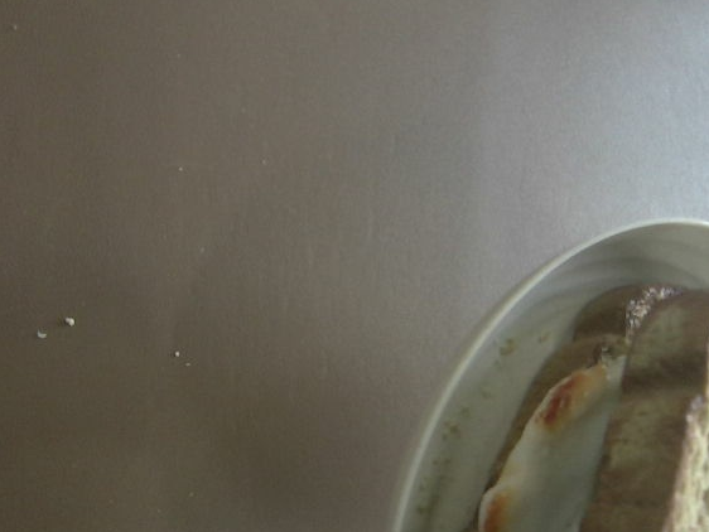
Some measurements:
Compare point x=47, y=344 with point x=269, y=371: which one is closer to the camera? Answer in JSON. Answer: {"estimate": "point x=47, y=344"}
Find the distance between point x=232, y=318 and the camera. Answer in centimetres. Answer in JSON. Answer: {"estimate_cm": 20.6}
What's the distance between point x=379, y=320 and point x=347, y=256 in centimetres? Answer in JSON. Answer: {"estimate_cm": 2.9}
What depth does the camera see point x=337, y=462 at in centimetres? Answer in JSON. Answer: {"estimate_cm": 22.2}
Is it the case that point x=347, y=256 is closer to the camera than point x=635, y=288? Answer in JSON. Answer: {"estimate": false}
